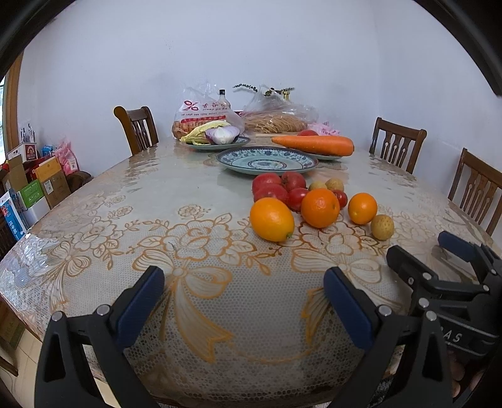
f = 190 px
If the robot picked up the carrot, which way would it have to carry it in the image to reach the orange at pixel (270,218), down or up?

Down.

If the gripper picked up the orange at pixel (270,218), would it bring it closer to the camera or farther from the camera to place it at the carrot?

Farther.

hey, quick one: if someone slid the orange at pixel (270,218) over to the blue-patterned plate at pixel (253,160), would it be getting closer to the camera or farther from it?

Farther.

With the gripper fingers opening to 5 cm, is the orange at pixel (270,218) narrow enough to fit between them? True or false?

True.

